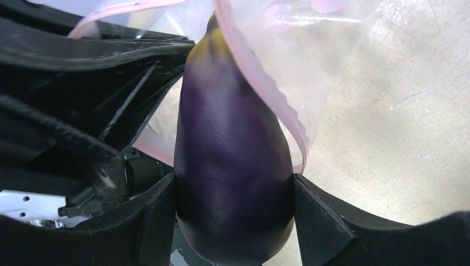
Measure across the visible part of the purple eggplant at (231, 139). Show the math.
Actual span ≈ 6.0 cm
Opposite edges: (175, 142), (285, 138)
Apparent span = √((285 - 175)² + (142 - 138)²) = 110 px
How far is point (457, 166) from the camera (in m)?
0.220
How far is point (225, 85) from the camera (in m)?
0.116
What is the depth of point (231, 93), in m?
0.116
